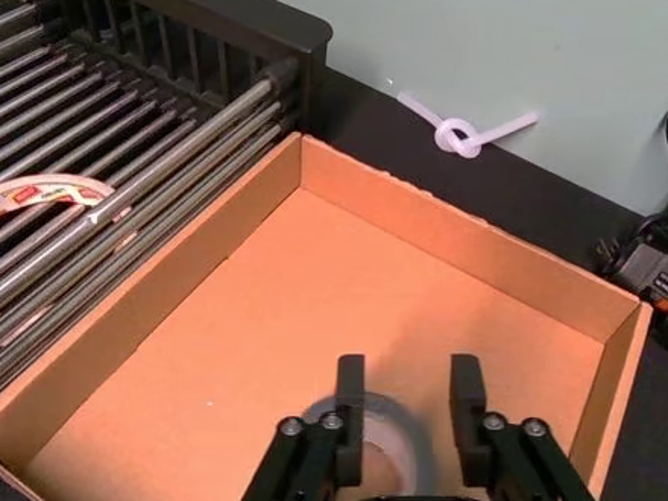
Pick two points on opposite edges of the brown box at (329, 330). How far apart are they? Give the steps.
Real span ≈ 25.1 cm
Edges: (28, 371), (621, 291)
Apparent span = √((621 - 28)² + (371 - 291)²) = 598 px
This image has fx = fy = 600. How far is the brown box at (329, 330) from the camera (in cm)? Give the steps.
Distance from the camera = focal length · real span / apparent span = 600 · 25.1 / 598 = 25.2 cm
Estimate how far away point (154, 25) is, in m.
0.391
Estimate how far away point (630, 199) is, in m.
0.369
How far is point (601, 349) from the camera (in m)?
0.299
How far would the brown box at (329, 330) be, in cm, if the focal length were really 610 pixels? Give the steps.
Distance from the camera = focal length · real span / apparent span = 610 · 25.1 / 598 = 25.6 cm
